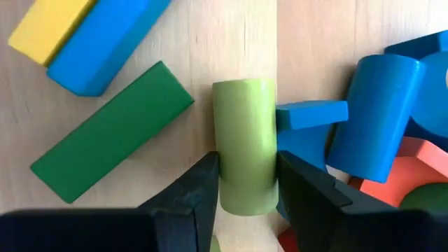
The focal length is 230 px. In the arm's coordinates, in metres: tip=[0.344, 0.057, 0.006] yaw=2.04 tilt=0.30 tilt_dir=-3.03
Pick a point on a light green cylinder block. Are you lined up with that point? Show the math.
Light green cylinder block: at (244, 143)
Spot straight below the gripper: (245, 163)
Error right in the picture ~ -0.003 m
Error up in the picture ~ 0.012 m
Picture right, in the arm's axes = (cos(yaw), sin(yaw)) = (cos(2.04), sin(2.04)) = (-0.452, 0.892)
Picture up, in the arm's axes = (-sin(yaw), cos(yaw)) = (-0.892, -0.452)
Move = error right * picture right + error up * picture up = -0.003 * (-0.452, 0.892) + 0.012 * (-0.892, -0.452) = (-0.009, -0.008) m
Target = tip + move = (0.344, 0.057) + (-0.009, -0.008) = (0.335, 0.049) m
Distance to move = sqrt((-0.009)**2 + (-0.008)**2) = 0.012 m
Lined up (within 0.02 m)? 0.012 < 0.02, so yes
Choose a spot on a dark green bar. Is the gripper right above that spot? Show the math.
Dark green bar: at (112, 131)
Spot straight below the gripper: (245, 163)
Error right in the picture ~ -0.058 m
Error up in the picture ~ 0.016 m
Picture right, in the arm's axes = (cos(yaw), sin(yaw)) = (cos(2.04), sin(2.04)) = (-0.452, 0.892)
Picture up, in the arm's axes = (-sin(yaw), cos(yaw)) = (-0.892, -0.452)
Move = error right * picture right + error up * picture up = -0.058 * (-0.452, 0.892) + 0.016 * (-0.892, -0.452) = (0.012, -0.059) m
Target = tip + move = (0.344, 0.057) + (0.012, -0.059) = (0.356, -0.002) m
Distance to move = sqrt(0.012**2 + (-0.059)**2) = 0.060 m
Lined up (within 0.02 m)? 0.060 >= 0.02, so no
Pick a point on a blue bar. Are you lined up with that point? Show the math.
Blue bar: at (105, 43)
Spot straight below the gripper: (245, 163)
Error right in the picture ~ -0.057 m
Error up in the picture ~ 0.050 m
Picture right, in the arm's axes = (cos(yaw), sin(yaw)) = (cos(2.04), sin(2.04)) = (-0.452, 0.892)
Picture up, in the arm's axes = (-sin(yaw), cos(yaw)) = (-0.892, -0.452)
Move = error right * picture right + error up * picture up = -0.057 * (-0.452, 0.892) + 0.050 * (-0.892, -0.452) = (-0.019, -0.073) m
Target = tip + move = (0.344, 0.057) + (-0.019, -0.073) = (0.325, -0.016) m
Distance to move = sqrt((-0.019)**2 + (-0.073)**2) = 0.075 m
Lined up (within 0.02 m)? 0.075 >= 0.02, so no
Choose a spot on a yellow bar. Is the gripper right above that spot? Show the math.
Yellow bar: at (48, 26)
Spot straight below the gripper: (245, 163)
Error right in the picture ~ -0.074 m
Error up in the picture ~ 0.055 m
Picture right, in the arm's axes = (cos(yaw), sin(yaw)) = (cos(2.04), sin(2.04)) = (-0.452, 0.892)
Picture up, in the arm's axes = (-sin(yaw), cos(yaw)) = (-0.892, -0.452)
Move = error right * picture right + error up * picture up = -0.074 * (-0.452, 0.892) + 0.055 * (-0.892, -0.452) = (-0.016, -0.091) m
Target = tip + move = (0.344, 0.057) + (-0.016, -0.091) = (0.328, -0.034) m
Distance to move = sqrt((-0.016)**2 + (-0.091)**2) = 0.092 m
Lined up (within 0.02 m)? 0.092 >= 0.02, so no
